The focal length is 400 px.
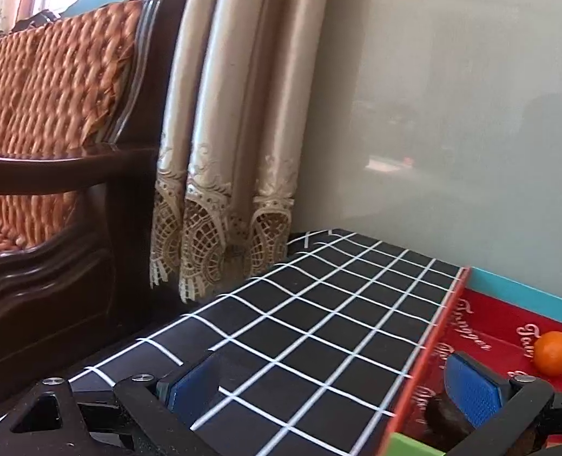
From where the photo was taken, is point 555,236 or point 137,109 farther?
point 137,109

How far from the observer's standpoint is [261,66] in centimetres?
52.2

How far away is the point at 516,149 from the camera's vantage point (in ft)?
1.491

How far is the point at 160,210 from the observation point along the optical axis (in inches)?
21.52

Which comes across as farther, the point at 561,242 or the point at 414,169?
the point at 414,169

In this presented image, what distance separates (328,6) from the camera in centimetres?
55.6

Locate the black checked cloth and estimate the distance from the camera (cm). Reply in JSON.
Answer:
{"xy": [312, 319], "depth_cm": 30.7}

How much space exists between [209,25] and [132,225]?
0.322m

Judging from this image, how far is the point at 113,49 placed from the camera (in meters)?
0.603

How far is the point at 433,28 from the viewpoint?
48.3 centimetres

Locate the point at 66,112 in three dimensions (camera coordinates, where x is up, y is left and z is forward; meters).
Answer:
(0.215, 0.397, 0.644)

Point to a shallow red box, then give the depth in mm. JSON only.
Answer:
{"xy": [490, 344], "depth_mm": 293}

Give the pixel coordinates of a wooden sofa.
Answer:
(8, 156)

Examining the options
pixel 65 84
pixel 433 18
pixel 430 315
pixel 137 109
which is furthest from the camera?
pixel 65 84

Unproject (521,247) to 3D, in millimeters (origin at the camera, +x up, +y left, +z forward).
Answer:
(-22, -317, 469)

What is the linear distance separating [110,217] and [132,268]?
9.3 cm

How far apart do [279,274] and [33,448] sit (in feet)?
1.044

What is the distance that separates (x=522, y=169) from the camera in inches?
17.89

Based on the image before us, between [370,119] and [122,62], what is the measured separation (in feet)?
1.338

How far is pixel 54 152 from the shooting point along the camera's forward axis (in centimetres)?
64.0
